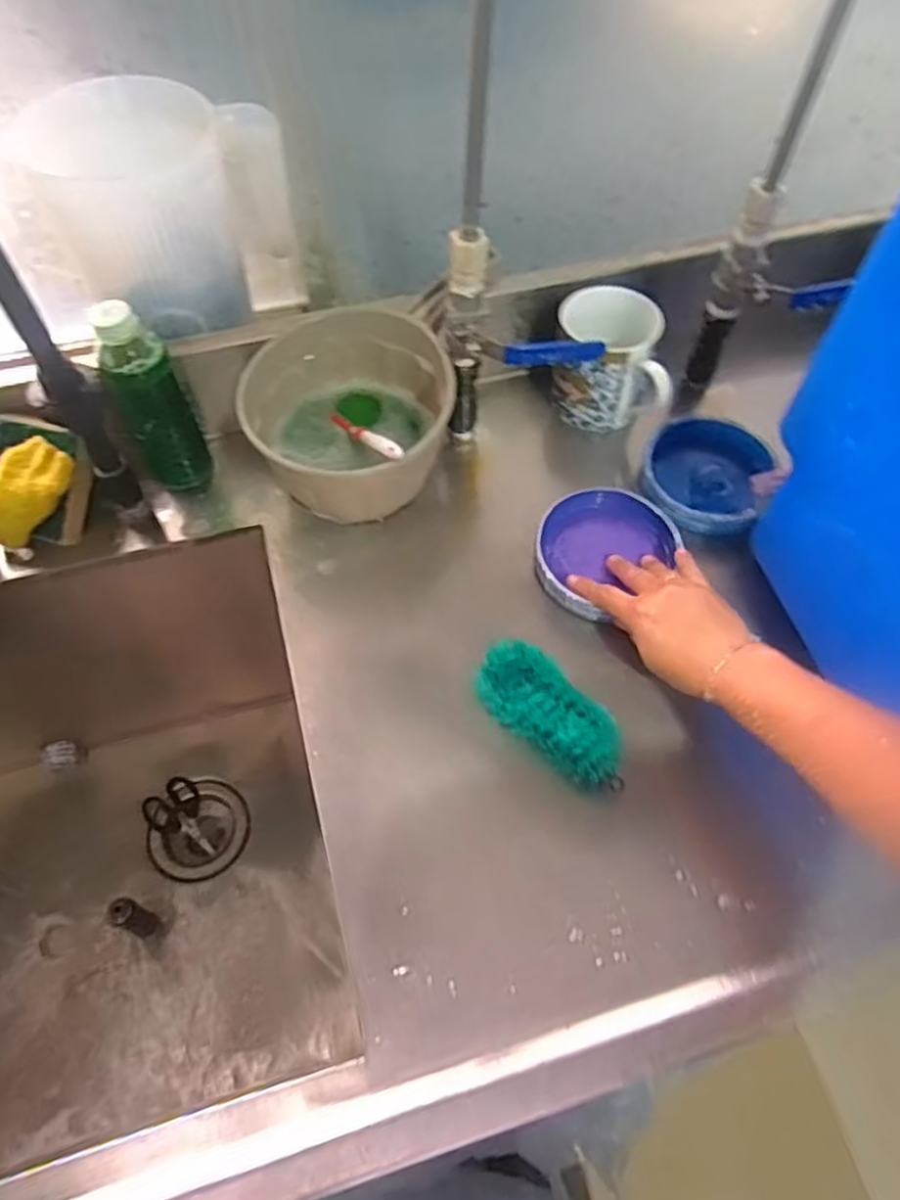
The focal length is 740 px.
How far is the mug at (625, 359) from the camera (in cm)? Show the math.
Edge pixels: (609, 285), (609, 433)
True span across the line of sight ≈ 13.8 cm
Span in the image = 433 − 285 = 148 px
Distance from the camera = focal length × true span ÷ span in the image = 740 × 13.8 ÷ 148 = 69.0 cm
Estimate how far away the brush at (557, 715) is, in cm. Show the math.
Edge pixels: (483, 657), (620, 769)
True span across the line of sight ≈ 13.3 cm
Span in the image = √((620 − 483)² + (769 − 657)²) = 177 px
Distance from the camera = focal length × true span ÷ span in the image = 740 × 13.3 ÷ 177 = 55.6 cm
